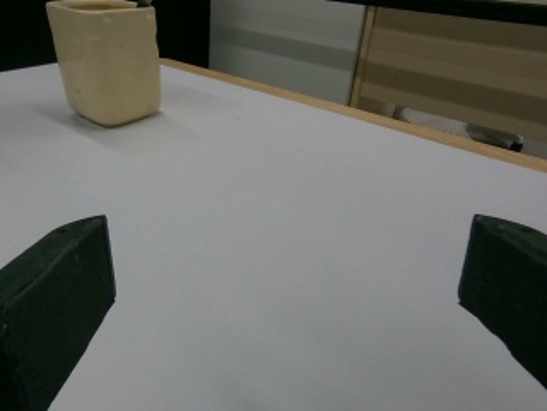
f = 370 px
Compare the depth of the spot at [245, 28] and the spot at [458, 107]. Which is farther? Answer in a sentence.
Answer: Of the spot at [245, 28] and the spot at [458, 107], the one farther from the camera is the spot at [245, 28].
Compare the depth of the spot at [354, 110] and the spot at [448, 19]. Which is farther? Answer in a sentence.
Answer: Of the spot at [354, 110] and the spot at [448, 19], the one farther from the camera is the spot at [448, 19].
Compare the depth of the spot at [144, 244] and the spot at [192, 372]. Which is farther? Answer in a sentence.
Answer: Of the spot at [144, 244] and the spot at [192, 372], the one farther from the camera is the spot at [144, 244].
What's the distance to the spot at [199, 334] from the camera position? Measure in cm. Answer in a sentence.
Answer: In camera coordinates, the spot at [199, 334] has a depth of 18.1cm.
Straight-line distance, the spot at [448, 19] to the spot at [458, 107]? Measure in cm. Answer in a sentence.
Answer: The 3D distance between the spot at [448, 19] and the spot at [458, 107] comes to 29.9cm.
